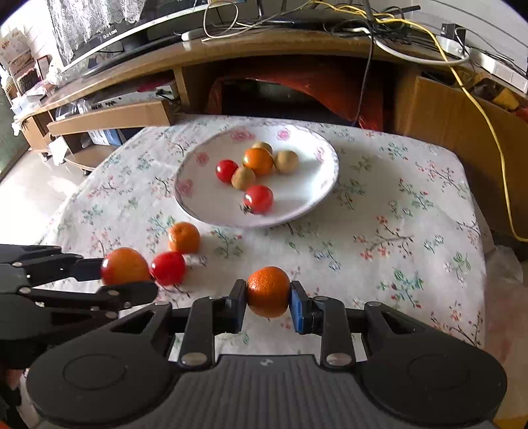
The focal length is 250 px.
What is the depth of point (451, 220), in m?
0.214
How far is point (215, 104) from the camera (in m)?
0.447
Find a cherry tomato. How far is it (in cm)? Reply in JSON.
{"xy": [168, 268], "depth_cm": 21.2}
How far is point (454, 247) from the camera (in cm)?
19.4
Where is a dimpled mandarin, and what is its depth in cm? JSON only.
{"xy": [268, 291], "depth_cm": 13.2}
